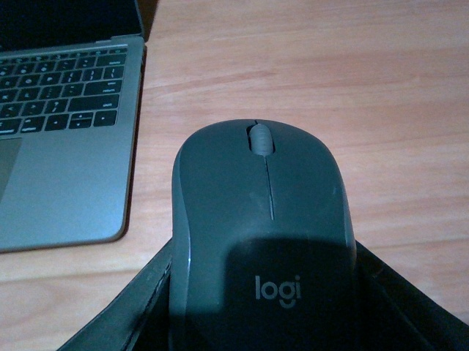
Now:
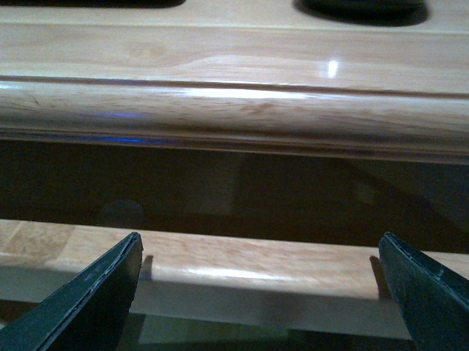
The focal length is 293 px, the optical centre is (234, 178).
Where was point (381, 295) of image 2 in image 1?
out of view
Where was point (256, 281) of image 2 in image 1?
out of view
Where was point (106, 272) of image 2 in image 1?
on the gripper
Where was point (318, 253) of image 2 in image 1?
out of view
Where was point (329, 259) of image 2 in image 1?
out of view
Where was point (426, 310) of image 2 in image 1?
on the gripper
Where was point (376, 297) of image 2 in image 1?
out of view
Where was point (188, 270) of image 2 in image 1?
out of view
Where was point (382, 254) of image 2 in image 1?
on the gripper
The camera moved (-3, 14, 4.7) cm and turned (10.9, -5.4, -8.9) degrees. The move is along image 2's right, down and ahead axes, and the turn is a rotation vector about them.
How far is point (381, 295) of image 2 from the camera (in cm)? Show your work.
Match in image 1: out of view, so can't triangulate
Depth ≈ 10.2 cm
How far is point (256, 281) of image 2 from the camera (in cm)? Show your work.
Match in image 1: out of view, so can't triangulate
Depth ≈ 10.8 cm
